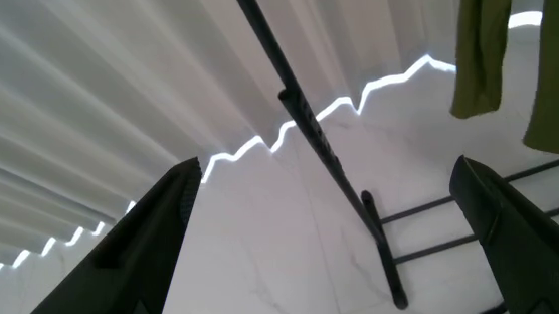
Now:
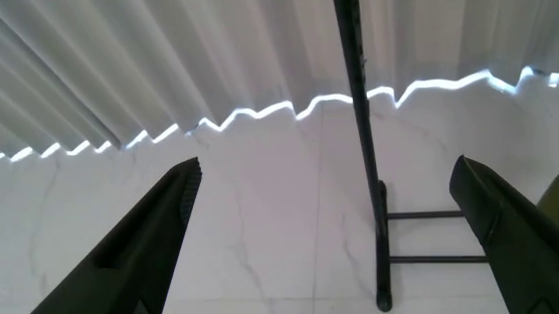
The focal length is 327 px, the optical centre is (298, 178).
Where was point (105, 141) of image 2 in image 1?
[98, 223]
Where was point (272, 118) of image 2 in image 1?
[249, 156]
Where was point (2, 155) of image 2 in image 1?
[1, 265]
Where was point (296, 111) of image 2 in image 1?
[268, 144]
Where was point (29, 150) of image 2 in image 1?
[26, 252]
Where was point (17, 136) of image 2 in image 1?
[13, 245]
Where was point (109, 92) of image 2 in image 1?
[88, 180]
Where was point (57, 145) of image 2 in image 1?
[53, 240]
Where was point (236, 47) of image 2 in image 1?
[196, 106]
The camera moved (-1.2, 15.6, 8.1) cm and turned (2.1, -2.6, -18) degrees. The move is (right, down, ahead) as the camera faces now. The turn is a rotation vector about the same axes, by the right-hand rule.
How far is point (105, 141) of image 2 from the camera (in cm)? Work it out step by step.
Match in image 1: (98, 223)
Lens distortion: small
Corrected for the turn = (98, 223) rotated by (-2.1, 2.6, 18) degrees = (111, 173)
Disparity in y = 173 - 141 = 32 px
Pixels from centre = 173 - 178 = -5 px
Depth = (focal length · move down - pixels from centre · move ahead) / disparity = (327 · 15.6 - (-5) · 8.1) / 32 = (5101.2 - (-40.5)) / 32 = 5141.7 / 32 = 160.7 cm
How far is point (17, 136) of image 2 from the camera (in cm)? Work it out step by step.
Match in image 1: (13, 245)
Lens distortion: small
Corrected for the turn = (13, 245) rotated by (-2.1, 2.6, 18) degrees = (29, 168)
Disparity in y = 168 - 136 = 32 px
Pixels from centre = 168 - 178 = -10 px
Depth = (focal length · move down - pixels from centre · move ahead) / disparity = (327 · 15.6 - (-10) · 8.1) / 32 = (5101.2 - (-81)) / 32 = 5182.2 / 32 = 161.9 cm
